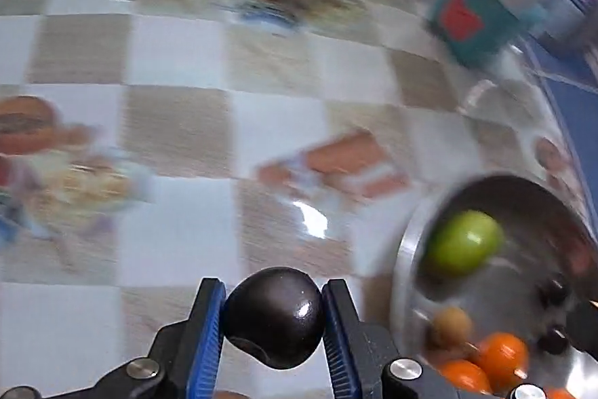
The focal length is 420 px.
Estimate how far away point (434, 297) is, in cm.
24.4
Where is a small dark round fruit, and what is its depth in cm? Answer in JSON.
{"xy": [552, 341], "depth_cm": 23.8}
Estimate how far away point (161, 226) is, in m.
0.218
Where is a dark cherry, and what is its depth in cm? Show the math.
Location: (274, 317)
Edge pixels: (235, 288), (320, 340)
Size in the image = √((320 - 235)² + (340 - 288)²) = 100 px
Actual size ≈ 2.7 cm
Distance from the camera = focal length × actual size / size in the image = 420 × 2.7 / 100 = 11.3 cm
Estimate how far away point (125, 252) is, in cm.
20.6
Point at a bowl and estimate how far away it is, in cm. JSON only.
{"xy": [545, 243], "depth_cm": 28.6}
